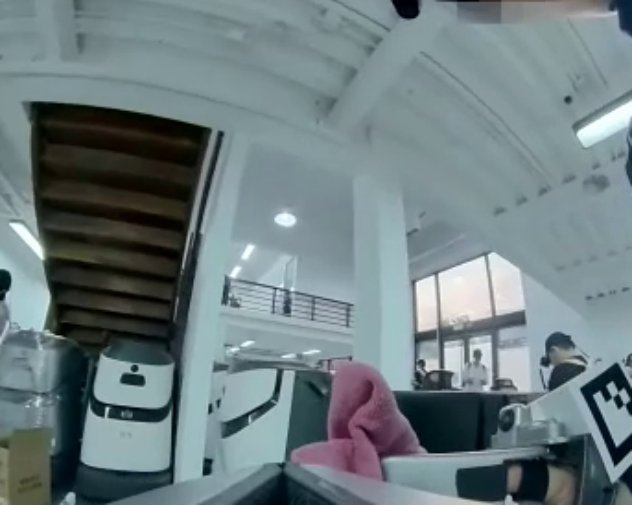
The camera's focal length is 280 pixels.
the spot at (529, 242) ↔ the spot at (142, 270) distance (metres) = 4.1
farther one between the spot at (72, 218) and the spot at (316, 384) = spot at (72, 218)
the spot at (196, 338) depth estimate (metres) = 1.2
the spot at (529, 242)-the spot at (157, 196) closer to camera = spot at (157, 196)
